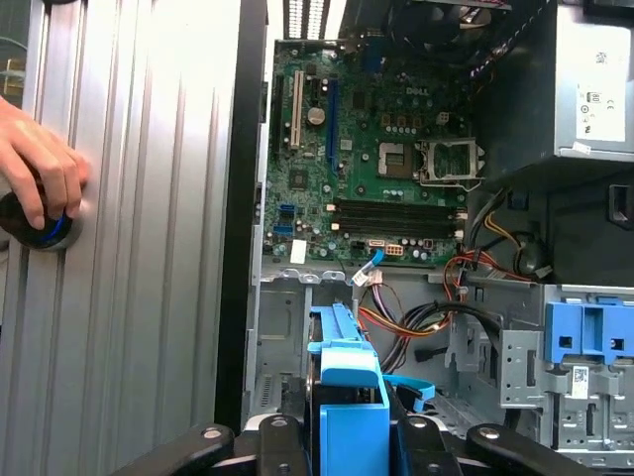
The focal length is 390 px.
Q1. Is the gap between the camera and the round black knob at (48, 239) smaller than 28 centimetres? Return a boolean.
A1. False

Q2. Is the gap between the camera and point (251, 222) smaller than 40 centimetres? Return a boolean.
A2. True

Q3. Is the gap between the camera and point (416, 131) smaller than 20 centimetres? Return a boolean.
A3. False

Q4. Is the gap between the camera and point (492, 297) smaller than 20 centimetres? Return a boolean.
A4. False

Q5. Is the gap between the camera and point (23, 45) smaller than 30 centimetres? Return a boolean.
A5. False

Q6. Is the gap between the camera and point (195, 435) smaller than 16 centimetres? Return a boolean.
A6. True

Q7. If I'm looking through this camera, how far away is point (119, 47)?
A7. About 45.2 centimetres.

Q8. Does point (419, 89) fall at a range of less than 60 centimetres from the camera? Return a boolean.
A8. True

